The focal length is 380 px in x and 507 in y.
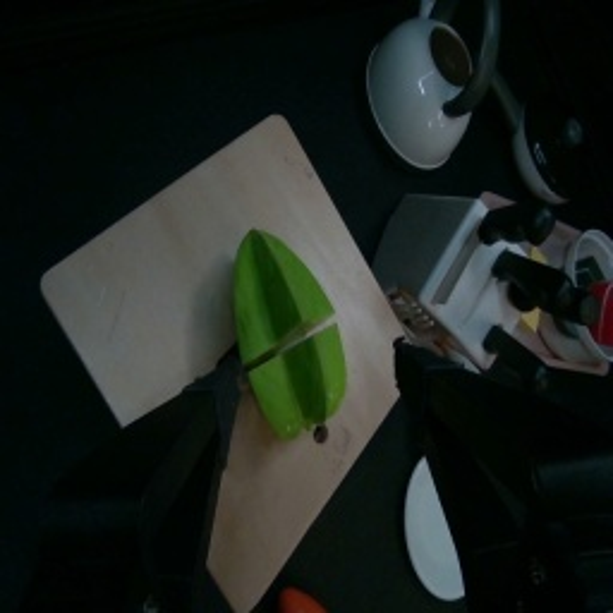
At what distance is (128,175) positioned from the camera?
12.03 inches

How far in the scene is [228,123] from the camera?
0.347m

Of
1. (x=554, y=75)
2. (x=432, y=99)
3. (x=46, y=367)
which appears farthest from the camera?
(x=554, y=75)

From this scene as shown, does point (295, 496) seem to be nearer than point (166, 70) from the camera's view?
Yes

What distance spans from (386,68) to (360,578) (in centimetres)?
36.0

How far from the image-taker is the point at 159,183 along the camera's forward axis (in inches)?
12.35

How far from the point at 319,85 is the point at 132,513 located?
0.386 metres

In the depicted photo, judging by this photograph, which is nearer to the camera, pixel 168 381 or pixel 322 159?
pixel 168 381

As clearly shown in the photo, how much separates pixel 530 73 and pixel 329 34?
33.8 cm

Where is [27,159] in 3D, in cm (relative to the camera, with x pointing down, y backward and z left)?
(-8.5, -28.0, 21.2)

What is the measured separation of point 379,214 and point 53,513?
36.3cm

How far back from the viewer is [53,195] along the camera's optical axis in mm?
283

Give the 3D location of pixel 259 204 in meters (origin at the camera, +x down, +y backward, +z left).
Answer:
(-0.045, -0.218, 0.028)

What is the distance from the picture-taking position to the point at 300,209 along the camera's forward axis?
227 mm

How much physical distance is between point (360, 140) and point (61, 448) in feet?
1.119

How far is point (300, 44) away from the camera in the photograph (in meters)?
0.393

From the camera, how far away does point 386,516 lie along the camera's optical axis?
33.8cm

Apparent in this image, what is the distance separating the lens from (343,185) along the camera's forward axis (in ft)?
1.260

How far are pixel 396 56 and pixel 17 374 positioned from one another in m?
0.379

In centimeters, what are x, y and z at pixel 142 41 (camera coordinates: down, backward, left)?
(-17.5, -32.5, 14.5)

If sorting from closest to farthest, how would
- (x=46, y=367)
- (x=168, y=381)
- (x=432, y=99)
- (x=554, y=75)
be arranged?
(x=168, y=381) < (x=46, y=367) < (x=432, y=99) < (x=554, y=75)

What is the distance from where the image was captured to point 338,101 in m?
0.399
